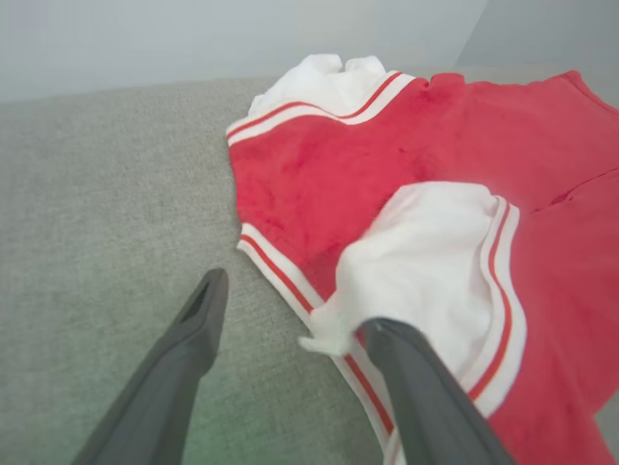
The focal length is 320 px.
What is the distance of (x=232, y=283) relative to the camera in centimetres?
15.2

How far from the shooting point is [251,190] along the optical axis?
0.177 m

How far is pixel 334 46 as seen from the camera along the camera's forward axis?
0.481 metres

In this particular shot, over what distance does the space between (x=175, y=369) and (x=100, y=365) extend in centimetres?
8.5

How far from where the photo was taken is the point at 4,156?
0.181 meters

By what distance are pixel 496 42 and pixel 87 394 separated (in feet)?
2.551

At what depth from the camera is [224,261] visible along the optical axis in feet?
0.516

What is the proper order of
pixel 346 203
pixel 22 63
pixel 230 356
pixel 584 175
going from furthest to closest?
pixel 22 63, pixel 584 175, pixel 346 203, pixel 230 356

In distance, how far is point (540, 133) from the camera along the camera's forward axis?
0.852ft

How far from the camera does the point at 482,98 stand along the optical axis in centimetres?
27.9

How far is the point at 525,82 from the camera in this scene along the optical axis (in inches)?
13.08

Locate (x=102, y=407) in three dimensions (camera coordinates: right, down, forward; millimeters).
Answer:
(-80, 68, 118)

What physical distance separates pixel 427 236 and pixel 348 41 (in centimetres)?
45.6

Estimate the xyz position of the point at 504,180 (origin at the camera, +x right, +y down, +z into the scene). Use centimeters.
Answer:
(13.0, -3.5, 21.2)

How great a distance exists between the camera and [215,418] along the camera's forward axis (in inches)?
4.80

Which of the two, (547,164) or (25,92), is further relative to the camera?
(25,92)

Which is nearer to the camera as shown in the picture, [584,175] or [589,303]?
[589,303]

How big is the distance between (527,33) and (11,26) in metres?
0.805

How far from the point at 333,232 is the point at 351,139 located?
7.5 cm

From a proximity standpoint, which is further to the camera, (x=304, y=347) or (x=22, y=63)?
(x=22, y=63)

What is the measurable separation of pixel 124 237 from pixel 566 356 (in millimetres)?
218

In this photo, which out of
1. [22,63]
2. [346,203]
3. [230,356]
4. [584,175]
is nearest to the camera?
[230,356]

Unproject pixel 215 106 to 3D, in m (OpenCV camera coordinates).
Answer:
(-0.072, -0.096, 0.234)
